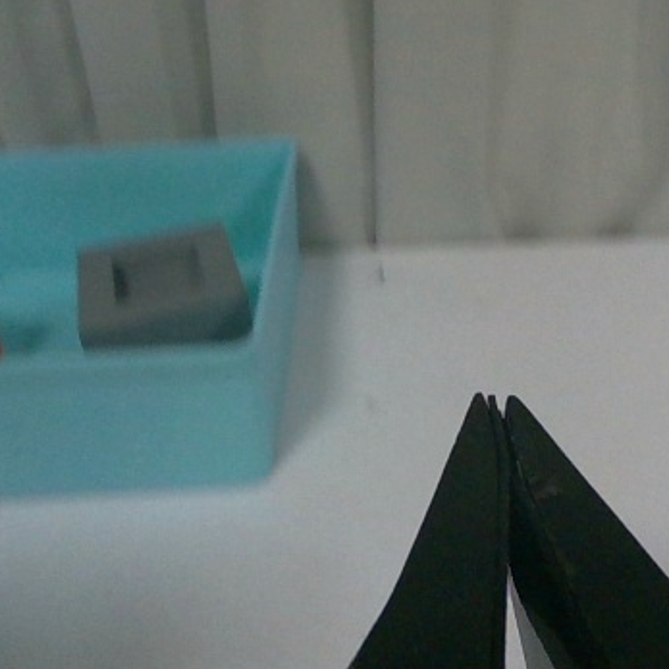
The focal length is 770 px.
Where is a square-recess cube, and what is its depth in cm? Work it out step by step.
Location: (168, 288)
Endpoints: (80, 295), (241, 280)
Size in pixels = √((241 - 80)² + (295 - 280)²) = 162 px
Actual size ≈ 8.9 cm
Distance = focal length × actual size / size in pixels = 770 × 8.9 / 162 = 42.3 cm
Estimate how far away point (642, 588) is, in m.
0.066
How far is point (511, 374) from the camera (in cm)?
48.8
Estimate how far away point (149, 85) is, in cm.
52.8
